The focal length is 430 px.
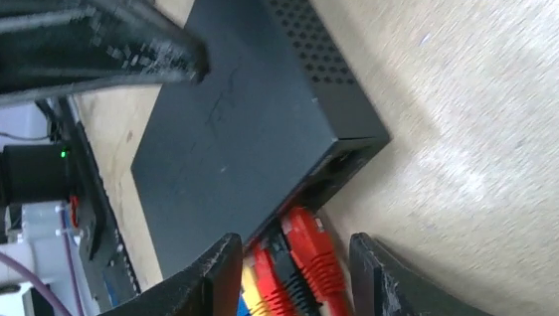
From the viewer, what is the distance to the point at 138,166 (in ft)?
0.854

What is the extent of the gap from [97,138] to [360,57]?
34.7 cm

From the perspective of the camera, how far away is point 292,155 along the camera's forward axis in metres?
0.140

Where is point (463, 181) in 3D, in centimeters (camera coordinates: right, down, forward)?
(5.1, 0.7, 11.8)

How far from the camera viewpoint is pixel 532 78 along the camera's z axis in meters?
0.103

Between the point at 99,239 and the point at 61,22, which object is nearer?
the point at 61,22

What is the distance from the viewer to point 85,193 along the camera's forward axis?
0.431 metres

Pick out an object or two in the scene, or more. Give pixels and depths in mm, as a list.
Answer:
- red plug [309,237]: 149 mm

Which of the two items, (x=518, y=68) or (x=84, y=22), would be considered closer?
(x=518, y=68)

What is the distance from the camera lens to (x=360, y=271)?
12.6 centimetres

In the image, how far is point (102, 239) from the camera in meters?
0.416

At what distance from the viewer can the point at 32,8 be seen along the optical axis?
0.129 metres

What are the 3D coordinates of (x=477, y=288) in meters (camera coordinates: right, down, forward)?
(0.055, 0.036, 0.115)

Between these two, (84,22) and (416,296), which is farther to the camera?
(84,22)

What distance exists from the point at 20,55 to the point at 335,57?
100mm

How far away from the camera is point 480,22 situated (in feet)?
0.371

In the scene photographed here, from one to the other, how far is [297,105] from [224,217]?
6.4cm

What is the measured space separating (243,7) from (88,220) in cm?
34.2
